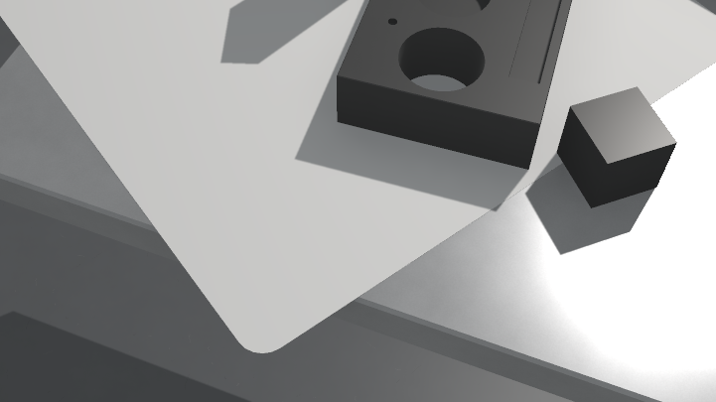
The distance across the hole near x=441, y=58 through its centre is 0.049 m.
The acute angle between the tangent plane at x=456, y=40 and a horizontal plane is 90 deg.
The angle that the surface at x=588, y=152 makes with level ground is 90 deg.
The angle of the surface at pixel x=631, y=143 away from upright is 90 deg.
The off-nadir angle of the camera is 34 deg.
